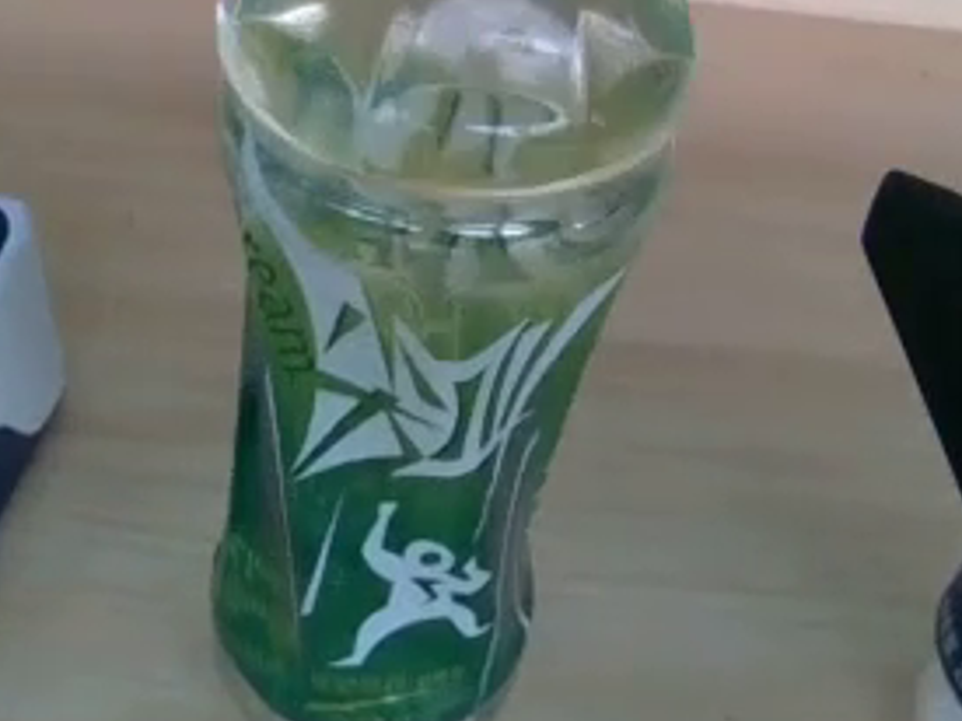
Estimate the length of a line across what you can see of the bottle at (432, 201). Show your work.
Real size ≈ 5.8 cm
Edges: (234, 201), (654, 203)
Apparent size = √((654 − 234)² + (203 − 201)²) = 420 px
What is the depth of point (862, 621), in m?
0.293
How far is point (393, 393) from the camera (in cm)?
17.0
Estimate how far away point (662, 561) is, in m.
0.302
